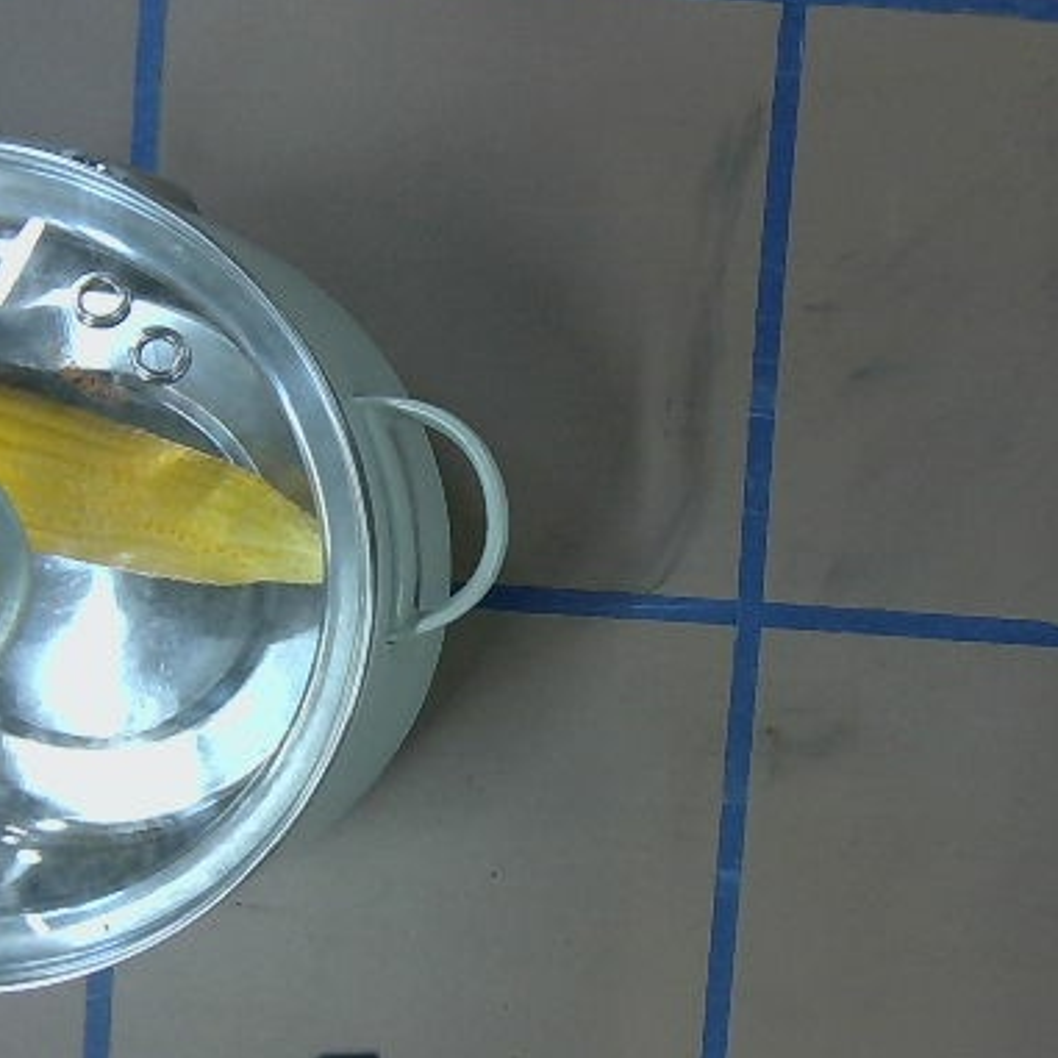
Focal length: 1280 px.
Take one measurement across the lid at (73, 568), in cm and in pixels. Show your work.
True span ≈ 23.2 cm
Endpoints: (73, 159), (73, 973)
Span in pixels = 973 − 159 = 814 px
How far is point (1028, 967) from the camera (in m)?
0.512
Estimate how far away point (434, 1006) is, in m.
0.510
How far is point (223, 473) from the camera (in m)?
0.414
